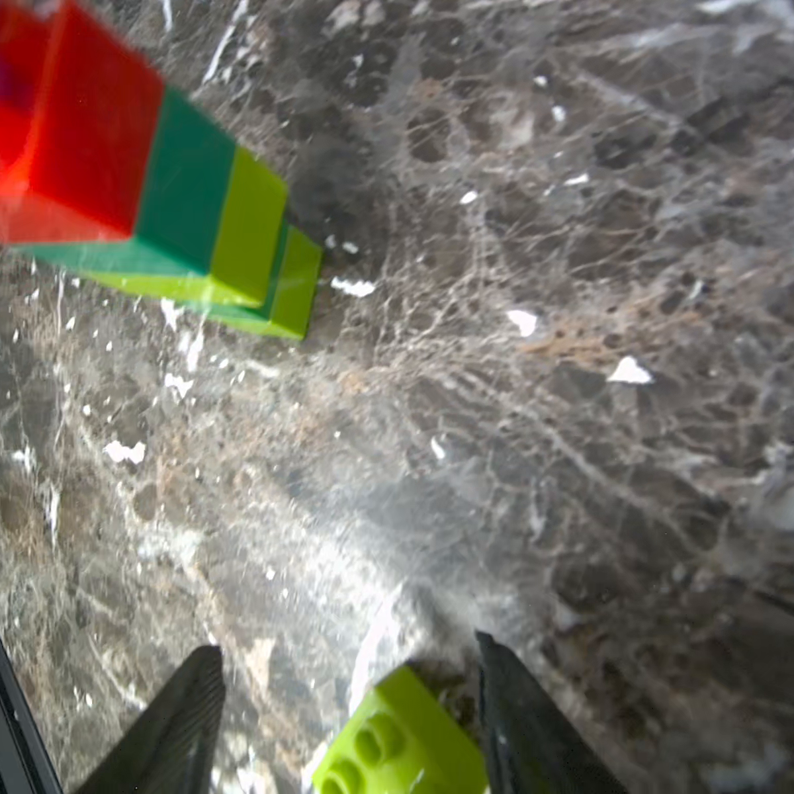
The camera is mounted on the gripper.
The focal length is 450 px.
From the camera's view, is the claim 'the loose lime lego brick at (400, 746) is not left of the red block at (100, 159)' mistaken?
no
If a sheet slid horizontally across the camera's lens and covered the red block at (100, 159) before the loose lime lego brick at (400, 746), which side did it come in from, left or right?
left
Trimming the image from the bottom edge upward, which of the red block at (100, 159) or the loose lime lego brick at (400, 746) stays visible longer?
the red block
